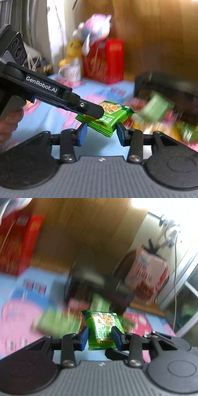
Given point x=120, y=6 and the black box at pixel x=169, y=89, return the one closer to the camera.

the black box at pixel x=169, y=89

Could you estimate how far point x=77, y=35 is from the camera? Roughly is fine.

511 millimetres

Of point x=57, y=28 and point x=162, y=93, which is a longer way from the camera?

point x=57, y=28

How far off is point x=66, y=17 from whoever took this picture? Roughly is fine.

688 millimetres

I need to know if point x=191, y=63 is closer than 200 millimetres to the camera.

nope

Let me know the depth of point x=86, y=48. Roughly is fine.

450 millimetres

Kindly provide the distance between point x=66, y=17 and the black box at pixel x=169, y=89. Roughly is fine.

878 millimetres

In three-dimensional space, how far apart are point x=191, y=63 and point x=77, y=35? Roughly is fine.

536 millimetres

